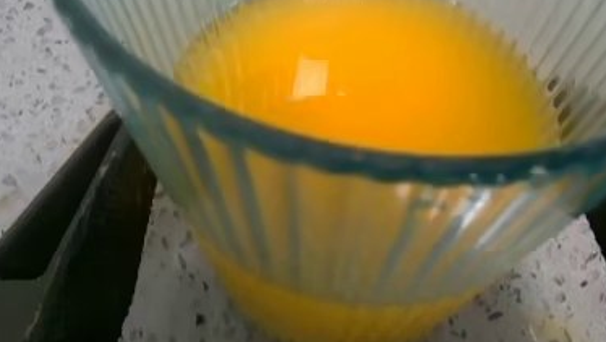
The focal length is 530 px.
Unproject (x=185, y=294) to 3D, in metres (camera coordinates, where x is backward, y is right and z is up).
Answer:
(-0.144, -0.031, -0.033)

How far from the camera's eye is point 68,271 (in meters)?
0.077

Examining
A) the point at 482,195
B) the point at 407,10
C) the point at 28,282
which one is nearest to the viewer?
the point at 482,195

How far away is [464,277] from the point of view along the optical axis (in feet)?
0.224

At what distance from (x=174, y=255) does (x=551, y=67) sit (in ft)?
0.352

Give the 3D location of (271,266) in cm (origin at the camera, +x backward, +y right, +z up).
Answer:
(-6.9, -0.4, -1.2)

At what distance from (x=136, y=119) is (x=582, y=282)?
0.450ft

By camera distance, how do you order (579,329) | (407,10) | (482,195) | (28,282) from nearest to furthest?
1. (482,195)
2. (28,282)
3. (407,10)
4. (579,329)

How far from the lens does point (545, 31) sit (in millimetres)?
94

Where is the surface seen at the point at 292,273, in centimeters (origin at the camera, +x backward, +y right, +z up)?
(-6.9, -0.1, -1.3)

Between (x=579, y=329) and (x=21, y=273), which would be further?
(x=579, y=329)

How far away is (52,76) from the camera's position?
0.177 m

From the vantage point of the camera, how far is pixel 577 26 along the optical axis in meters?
0.086

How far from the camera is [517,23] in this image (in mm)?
100

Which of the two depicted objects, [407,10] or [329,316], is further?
[407,10]

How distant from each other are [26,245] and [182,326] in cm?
6.6

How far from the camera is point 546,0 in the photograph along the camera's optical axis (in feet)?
0.300

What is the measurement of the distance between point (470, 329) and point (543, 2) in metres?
0.086

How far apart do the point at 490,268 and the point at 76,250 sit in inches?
2.30

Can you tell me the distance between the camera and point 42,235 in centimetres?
8.3

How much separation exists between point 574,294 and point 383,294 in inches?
3.84

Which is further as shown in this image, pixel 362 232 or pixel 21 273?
pixel 21 273

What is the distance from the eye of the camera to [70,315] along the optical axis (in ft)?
0.255
